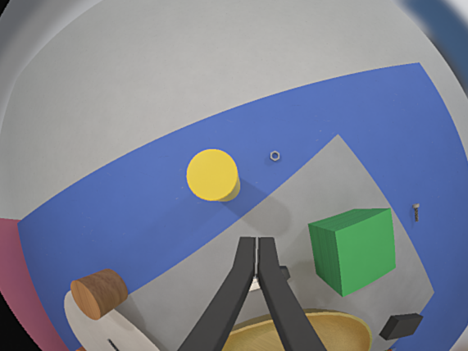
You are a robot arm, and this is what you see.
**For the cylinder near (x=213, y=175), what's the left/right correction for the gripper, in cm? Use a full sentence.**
For the fingers to line up with the cylinder near (x=213, y=175), the hand should shift 2.7 centimetres to the left.

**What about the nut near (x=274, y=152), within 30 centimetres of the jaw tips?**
Yes

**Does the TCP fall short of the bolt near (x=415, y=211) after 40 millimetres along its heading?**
Yes

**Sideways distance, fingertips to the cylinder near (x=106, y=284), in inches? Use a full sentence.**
The left/right gap between the gripper fingers and the cylinder near (x=106, y=284) measures 6.4 inches to the left.

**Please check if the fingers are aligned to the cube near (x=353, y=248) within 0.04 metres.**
No

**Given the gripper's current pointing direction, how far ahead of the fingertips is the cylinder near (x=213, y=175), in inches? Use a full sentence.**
The axial distance from the jaws to the cylinder near (x=213, y=175) is 1.0 inches.

